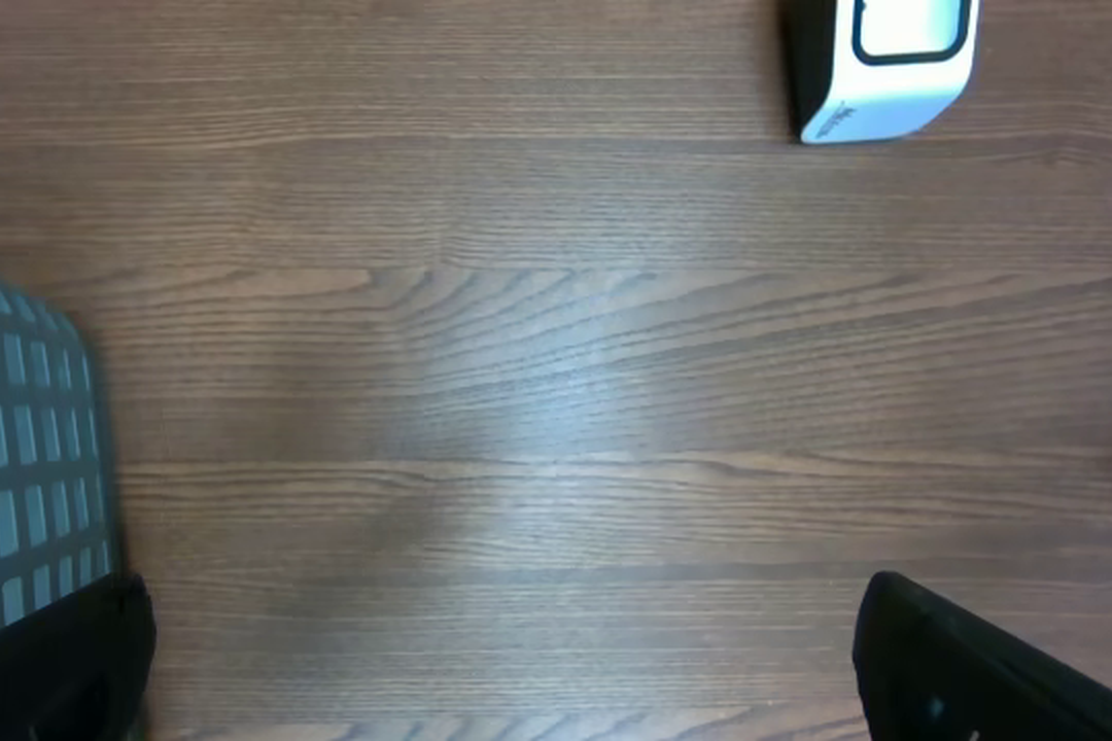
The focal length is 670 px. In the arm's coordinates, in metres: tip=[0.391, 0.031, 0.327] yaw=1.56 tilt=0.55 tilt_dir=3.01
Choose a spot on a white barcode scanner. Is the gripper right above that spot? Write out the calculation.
White barcode scanner: at (882, 52)
Spot straight below the gripper: (451, 473)
Error right in the image ~ 0.249 m
Error up in the image ~ 0.255 m
Image right, in the arm's axes = (cos(yaw), sin(yaw)) = (cos(1.56), sin(1.56)) = (0.011, 1.000)
Image up, in the arm's axes = (-sin(yaw), cos(yaw)) = (-1.000, 0.011)
Move = error right * image right + error up * image up = 0.249 * (0.011, 1.000) + 0.255 * (-1.000, 0.011) = (-0.252, 0.252) m
New position = tip + move = (0.391, 0.031) + (-0.252, 0.252) = (0.139, 0.283) m
Length of the move = sqrt((-0.252)**2 + 0.252**2) = 0.356 m
Lined up (within 0.02 m)? 0.356 >= 0.02, so no
